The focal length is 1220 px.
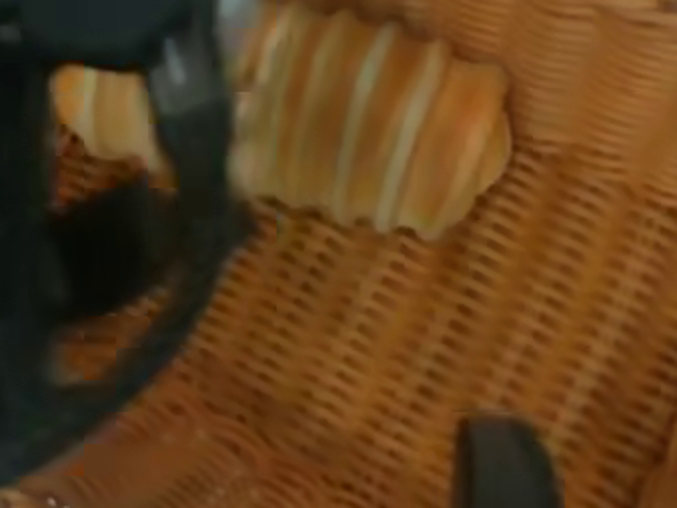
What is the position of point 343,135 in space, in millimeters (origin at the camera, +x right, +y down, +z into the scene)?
(2, -35, 358)

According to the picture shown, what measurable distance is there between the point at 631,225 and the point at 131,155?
15.7cm

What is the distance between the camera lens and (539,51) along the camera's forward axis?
347mm

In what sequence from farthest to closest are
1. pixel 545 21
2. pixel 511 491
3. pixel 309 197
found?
pixel 309 197 > pixel 545 21 > pixel 511 491

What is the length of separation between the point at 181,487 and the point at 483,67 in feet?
0.503

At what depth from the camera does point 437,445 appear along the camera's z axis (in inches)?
14.95

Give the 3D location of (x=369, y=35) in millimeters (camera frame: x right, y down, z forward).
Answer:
(9, -66, 367)

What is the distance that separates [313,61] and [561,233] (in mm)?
93

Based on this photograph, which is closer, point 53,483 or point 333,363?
point 53,483

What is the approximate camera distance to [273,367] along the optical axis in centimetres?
39.6

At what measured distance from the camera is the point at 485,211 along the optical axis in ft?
1.263

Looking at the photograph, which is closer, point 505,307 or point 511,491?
point 511,491

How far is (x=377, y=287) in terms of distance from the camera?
389mm

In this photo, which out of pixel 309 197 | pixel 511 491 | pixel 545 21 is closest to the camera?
pixel 511 491

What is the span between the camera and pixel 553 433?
372 mm

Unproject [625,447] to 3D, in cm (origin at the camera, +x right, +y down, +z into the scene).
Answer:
(8.4, 5.7, 36.9)

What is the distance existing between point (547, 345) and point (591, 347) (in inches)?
0.51

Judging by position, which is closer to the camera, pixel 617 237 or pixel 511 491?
pixel 511 491

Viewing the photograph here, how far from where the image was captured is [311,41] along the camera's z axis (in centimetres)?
36.6

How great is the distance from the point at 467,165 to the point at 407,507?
0.107 metres

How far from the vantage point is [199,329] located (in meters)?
0.401

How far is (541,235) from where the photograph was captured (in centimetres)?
38.1

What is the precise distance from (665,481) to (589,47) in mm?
125
